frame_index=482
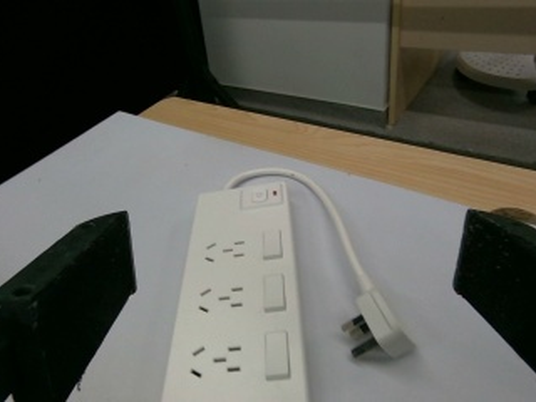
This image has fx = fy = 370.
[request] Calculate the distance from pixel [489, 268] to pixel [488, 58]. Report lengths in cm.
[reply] approximately 186.2 cm
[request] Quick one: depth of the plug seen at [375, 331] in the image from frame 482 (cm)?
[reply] approximately 21.2 cm
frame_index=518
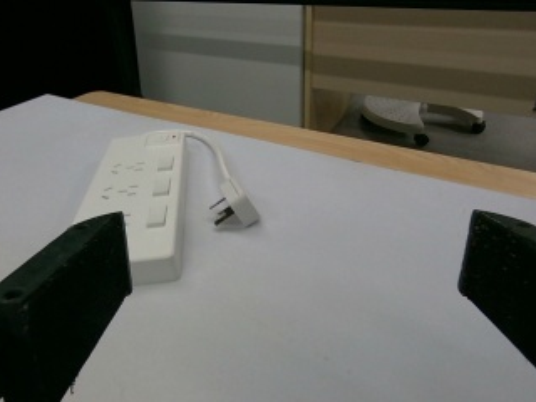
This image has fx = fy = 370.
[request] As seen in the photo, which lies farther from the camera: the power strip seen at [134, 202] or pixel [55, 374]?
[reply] the power strip seen at [134, 202]
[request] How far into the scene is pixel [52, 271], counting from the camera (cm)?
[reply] approximately 6.5 cm
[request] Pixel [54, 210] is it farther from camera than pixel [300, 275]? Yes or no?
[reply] yes
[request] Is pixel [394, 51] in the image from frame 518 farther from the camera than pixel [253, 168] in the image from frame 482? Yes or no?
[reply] yes
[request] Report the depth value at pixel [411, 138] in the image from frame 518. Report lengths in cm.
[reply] approximately 180.0 cm
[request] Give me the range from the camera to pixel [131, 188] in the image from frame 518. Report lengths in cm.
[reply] approximately 33.0 cm
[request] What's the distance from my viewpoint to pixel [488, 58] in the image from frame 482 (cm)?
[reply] approximately 158.4 cm
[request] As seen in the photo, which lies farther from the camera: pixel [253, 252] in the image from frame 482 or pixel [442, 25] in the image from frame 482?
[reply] pixel [442, 25] in the image from frame 482
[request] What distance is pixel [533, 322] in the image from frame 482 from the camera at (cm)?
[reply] approximately 7.5 cm
